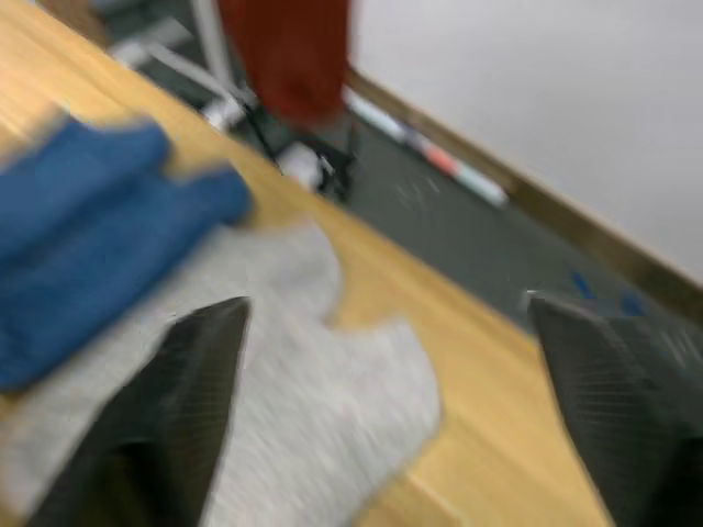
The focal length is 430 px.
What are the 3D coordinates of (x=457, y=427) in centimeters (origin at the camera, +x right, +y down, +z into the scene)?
(5.9, 9.3, 24.0)

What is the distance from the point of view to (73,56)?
376 mm

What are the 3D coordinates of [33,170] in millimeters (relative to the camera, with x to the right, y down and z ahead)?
(-220, -63, 293)

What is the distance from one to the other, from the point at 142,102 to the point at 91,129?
0.05m

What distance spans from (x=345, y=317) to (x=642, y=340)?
0.21 meters

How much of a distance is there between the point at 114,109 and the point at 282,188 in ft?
0.52

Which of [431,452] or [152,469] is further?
[431,452]

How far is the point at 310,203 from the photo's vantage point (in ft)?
1.02

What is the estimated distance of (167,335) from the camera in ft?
0.26

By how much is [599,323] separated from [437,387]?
0.604 ft

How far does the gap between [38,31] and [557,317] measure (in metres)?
0.51

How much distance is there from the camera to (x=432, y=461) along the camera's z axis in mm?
231

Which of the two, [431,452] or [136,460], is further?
[431,452]

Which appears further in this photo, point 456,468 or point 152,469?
point 456,468

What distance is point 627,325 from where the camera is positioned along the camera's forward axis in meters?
0.07

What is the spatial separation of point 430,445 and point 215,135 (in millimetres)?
268

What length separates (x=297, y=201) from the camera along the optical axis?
1.020ft

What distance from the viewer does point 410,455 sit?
0.23 metres

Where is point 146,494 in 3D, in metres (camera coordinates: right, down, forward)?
(-0.030, 0.034, 0.062)

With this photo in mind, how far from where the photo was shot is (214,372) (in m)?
0.08

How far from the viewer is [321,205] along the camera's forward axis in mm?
311
